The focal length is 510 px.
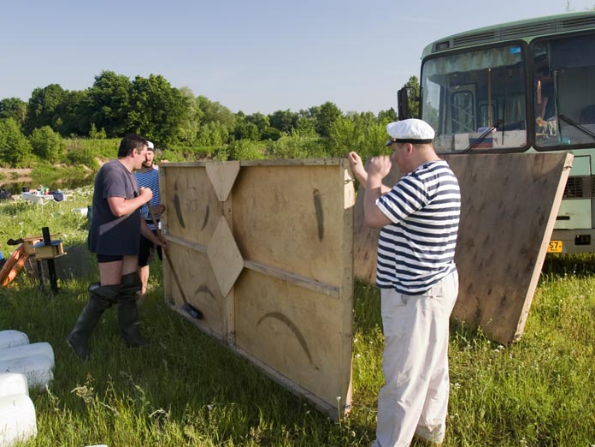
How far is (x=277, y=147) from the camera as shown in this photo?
47.7m

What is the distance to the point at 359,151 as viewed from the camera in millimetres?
27945

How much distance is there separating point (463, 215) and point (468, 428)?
2.80 meters

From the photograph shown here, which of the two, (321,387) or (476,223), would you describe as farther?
(476,223)

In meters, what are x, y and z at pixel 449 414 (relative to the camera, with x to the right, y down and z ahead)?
(1.02, 1.28, 3.45)

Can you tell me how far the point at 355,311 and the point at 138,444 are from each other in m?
2.65

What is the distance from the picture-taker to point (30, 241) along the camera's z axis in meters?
6.97

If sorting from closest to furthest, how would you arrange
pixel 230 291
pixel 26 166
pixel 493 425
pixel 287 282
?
pixel 493 425 < pixel 287 282 < pixel 230 291 < pixel 26 166

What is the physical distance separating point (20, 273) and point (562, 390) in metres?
7.10

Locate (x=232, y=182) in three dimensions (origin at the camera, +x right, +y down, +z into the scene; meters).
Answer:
(-0.57, -0.36, 4.54)

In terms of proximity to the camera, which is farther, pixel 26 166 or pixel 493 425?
pixel 26 166

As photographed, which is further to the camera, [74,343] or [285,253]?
[74,343]

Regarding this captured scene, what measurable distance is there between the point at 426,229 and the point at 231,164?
2.24m

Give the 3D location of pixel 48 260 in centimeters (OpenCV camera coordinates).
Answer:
(-325, 48, 667)

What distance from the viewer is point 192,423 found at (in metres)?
3.45

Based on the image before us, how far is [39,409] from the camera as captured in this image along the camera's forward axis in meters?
3.60

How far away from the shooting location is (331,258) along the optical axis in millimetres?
3504

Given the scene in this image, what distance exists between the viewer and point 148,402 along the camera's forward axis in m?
3.37

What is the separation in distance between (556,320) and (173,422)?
3.76m

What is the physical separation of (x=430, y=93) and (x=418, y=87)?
61 cm

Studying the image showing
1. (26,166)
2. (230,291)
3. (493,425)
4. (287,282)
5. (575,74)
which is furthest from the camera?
(26,166)

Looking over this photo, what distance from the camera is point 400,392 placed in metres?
2.92

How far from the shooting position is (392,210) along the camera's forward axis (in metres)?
2.73
